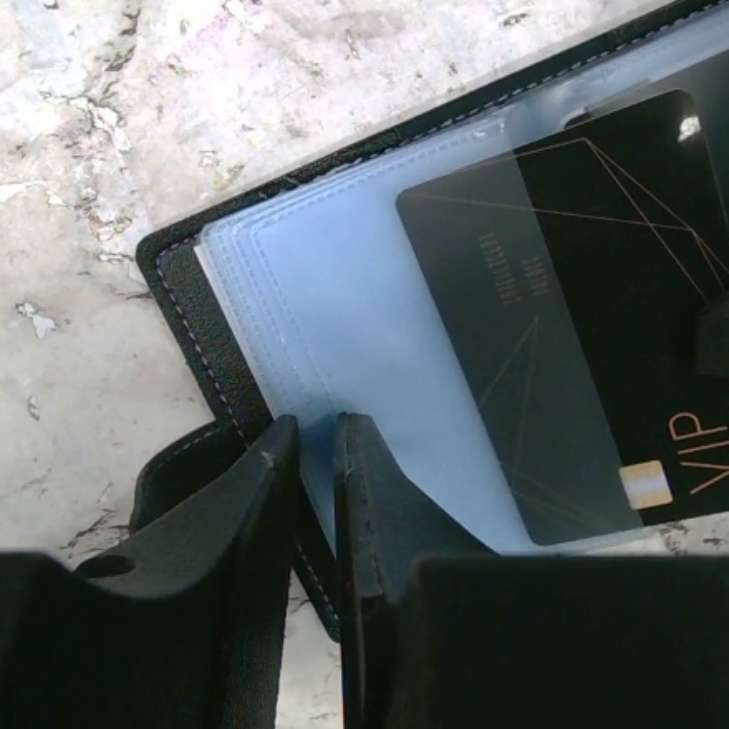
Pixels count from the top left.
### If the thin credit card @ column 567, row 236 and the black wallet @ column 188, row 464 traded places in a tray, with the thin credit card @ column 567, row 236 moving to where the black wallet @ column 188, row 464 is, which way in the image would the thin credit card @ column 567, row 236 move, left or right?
left

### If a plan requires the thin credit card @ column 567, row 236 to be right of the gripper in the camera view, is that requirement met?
yes

